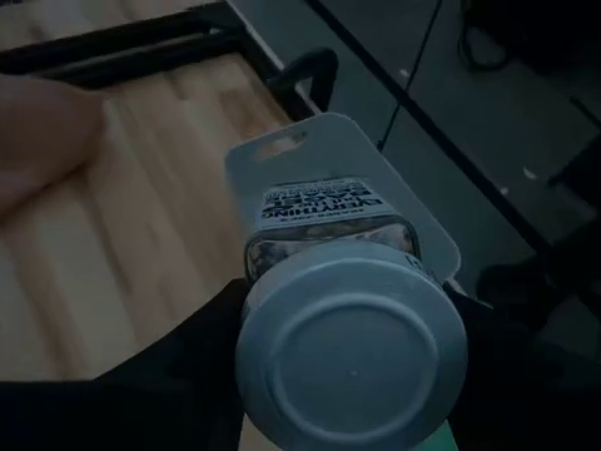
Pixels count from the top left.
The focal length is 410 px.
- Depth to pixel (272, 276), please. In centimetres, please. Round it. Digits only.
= 8
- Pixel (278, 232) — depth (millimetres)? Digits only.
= 100
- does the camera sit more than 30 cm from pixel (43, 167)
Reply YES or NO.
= YES
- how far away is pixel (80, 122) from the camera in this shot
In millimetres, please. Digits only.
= 392
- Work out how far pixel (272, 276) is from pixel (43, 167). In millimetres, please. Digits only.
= 399
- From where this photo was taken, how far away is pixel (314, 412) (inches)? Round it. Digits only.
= 3
